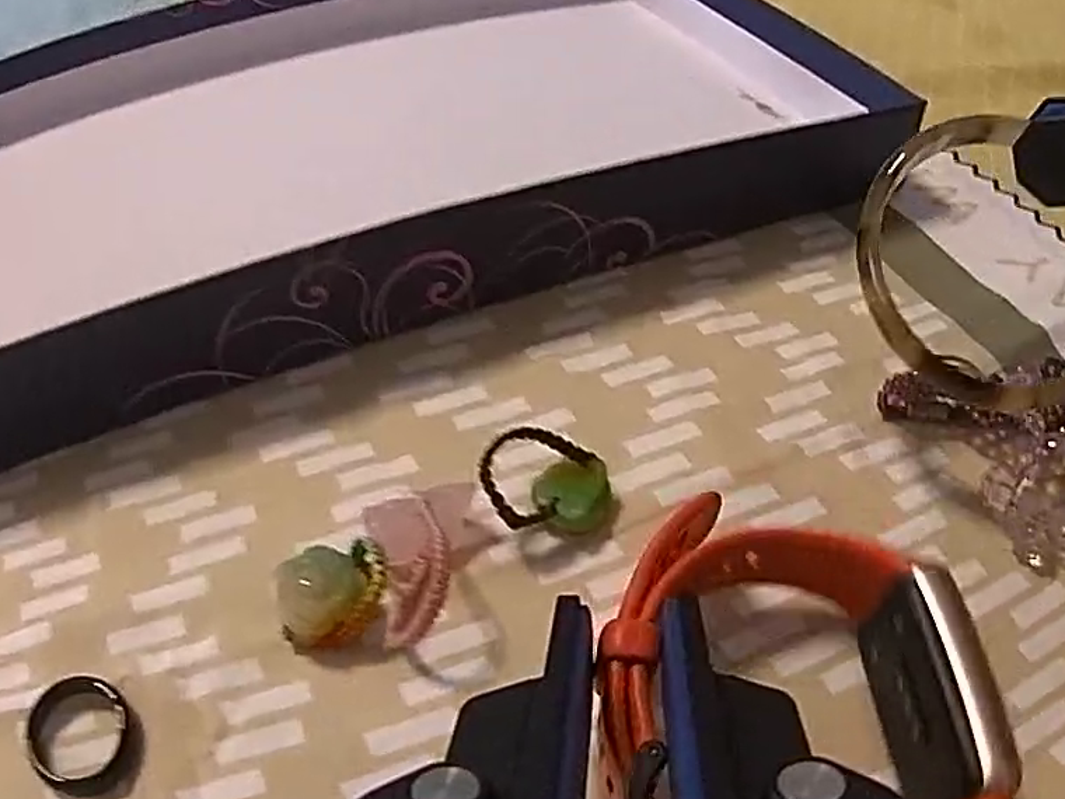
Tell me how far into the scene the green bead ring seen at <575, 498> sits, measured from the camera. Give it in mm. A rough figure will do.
About 160mm.
